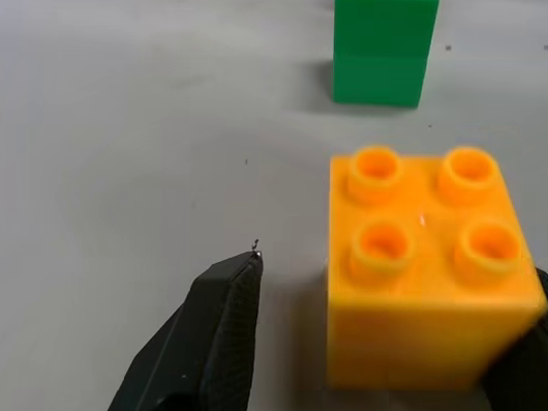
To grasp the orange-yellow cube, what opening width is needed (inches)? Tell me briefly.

Best guess: 1.3 inches.

